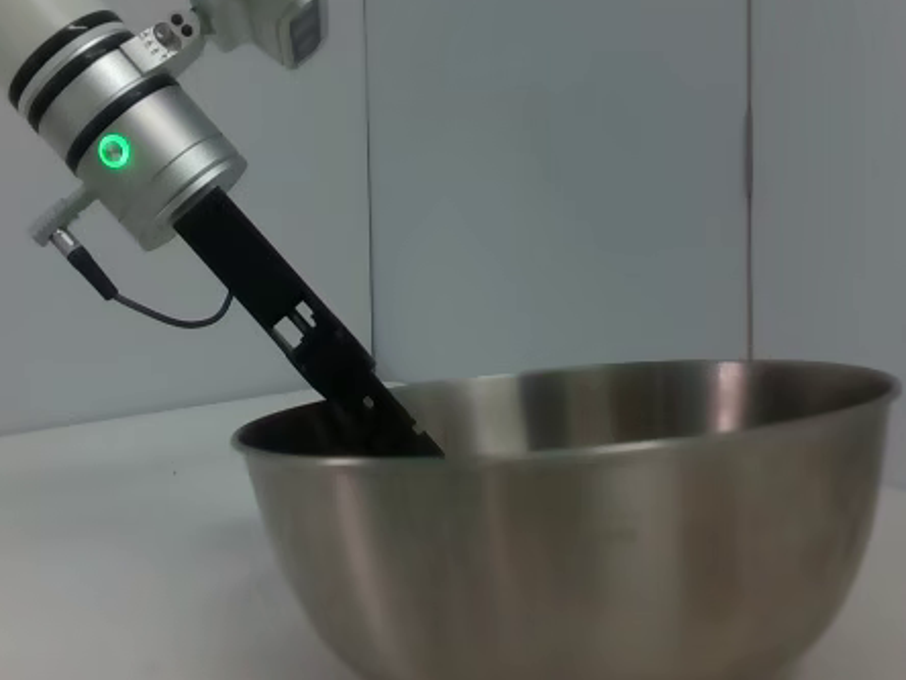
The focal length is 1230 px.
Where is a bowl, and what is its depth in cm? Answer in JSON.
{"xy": [631, 540], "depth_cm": 33.1}
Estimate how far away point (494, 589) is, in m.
0.34
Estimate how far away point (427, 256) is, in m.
0.97
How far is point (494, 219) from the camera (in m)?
0.90
